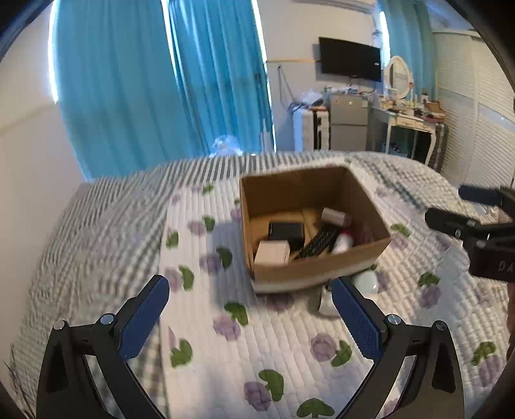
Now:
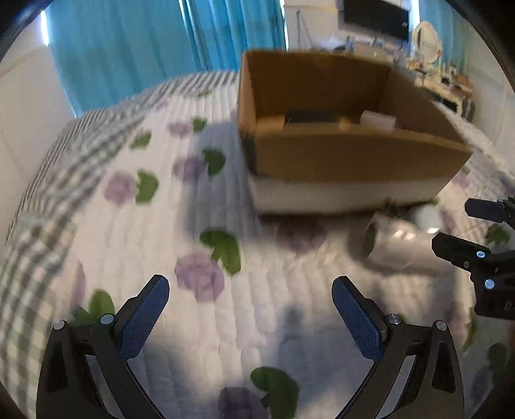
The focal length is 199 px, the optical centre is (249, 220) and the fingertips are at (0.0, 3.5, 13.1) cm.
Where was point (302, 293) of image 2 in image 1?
[282, 333]
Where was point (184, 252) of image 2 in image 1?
[217, 315]
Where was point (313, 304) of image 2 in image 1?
[288, 339]
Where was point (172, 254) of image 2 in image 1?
[210, 318]
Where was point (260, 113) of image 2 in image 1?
[252, 215]
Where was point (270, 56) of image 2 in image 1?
[258, 179]
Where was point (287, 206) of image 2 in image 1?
[271, 290]
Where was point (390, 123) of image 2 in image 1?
[342, 218]
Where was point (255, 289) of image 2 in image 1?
[257, 333]
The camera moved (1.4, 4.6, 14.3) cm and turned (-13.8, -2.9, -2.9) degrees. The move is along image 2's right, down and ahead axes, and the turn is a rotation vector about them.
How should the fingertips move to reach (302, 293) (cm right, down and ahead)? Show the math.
In image 1: (282, 333)
Lens distortion: significant, but it mostly cancels in the depth
With the camera's turn undone = (282, 333) rotated by (13.8, 2.9, 2.9) degrees = (285, 279)
Disparity in x = 285 - 302 = -17 px
Pixels from centre = 285 - 249 = 36 px
Depth = (focal length × move right - pixels from centre × move ahead) / disparity = (199 × 1.4 - 36 × 14.3) / (-17) = (278.6 - 514.8) / (-17) = -236.2 / (-17) = 13.9 cm
Right of the camera ≈ 4.0 cm
Down from the camera ≈ 5.5 cm
From the fingertips = (right, down, depth) - fingertips = (4.0, 5.5, 13.9) - (0.0, 3.5, 13.1) = (4.0, 2.0, 0.8) cm
Would the fingertips close on that exact spot? no
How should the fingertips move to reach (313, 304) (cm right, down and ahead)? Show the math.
In image 1: (288, 339)
Lens distortion: significant, but it mostly cancels in the depth
With the camera's turn undone = (288, 339) rotated by (13.8, 2.9, 2.9) degrees = (290, 284)
Disparity in x = 290 - 313 = -23 px
Pixels from centre = 290 - 249 = 41 px
Depth = (focal length × move right - pixels from centre × move ahead) / disparity = (199 × 1.4 - 41 × 14.3) / (-23) = (278.6 - 586.3) / (-23) = -307.7 / (-23) = 13.4 cm
Right of the camera ≈ 4.7 cm
Down from the camera ≈ 6.2 cm
From the fingertips = (right, down, depth) - fingertips = (4.7, 6.2, 13.4) - (0.0, 3.5, 13.1) = (4.7, 2.7, 0.3) cm
Would the fingertips close on that exact spot? no
